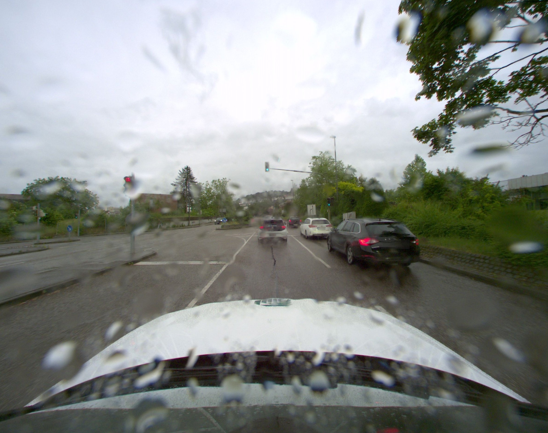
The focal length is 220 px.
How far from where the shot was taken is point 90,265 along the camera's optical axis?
6806 millimetres

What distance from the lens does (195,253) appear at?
980 centimetres

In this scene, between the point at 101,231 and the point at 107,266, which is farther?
the point at 101,231

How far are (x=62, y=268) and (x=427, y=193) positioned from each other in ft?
68.2

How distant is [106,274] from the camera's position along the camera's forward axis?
622 centimetres

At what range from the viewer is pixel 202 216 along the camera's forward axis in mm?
52284

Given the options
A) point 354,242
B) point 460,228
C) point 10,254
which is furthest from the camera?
point 10,254

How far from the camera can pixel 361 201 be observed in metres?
19.9

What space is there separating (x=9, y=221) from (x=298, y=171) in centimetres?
3341

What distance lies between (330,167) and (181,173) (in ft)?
162

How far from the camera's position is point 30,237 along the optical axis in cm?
2559

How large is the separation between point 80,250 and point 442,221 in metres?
18.4

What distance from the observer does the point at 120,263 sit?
7.22m

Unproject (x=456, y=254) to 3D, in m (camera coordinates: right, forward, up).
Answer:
(5.53, 6.95, -1.14)

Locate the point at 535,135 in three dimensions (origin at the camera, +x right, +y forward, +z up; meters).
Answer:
(8.53, 7.49, 2.63)

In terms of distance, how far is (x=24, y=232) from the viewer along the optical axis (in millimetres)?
25423

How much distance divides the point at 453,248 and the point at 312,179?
148 ft

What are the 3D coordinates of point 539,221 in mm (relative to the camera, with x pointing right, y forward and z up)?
(8939, 7765, -148)

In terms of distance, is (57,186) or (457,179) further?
(57,186)

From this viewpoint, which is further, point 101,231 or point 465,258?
point 101,231

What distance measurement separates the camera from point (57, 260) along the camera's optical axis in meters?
9.11

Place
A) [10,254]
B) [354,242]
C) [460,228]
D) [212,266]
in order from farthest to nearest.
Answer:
[10,254] → [460,228] → [212,266] → [354,242]

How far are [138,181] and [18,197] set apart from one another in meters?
84.1
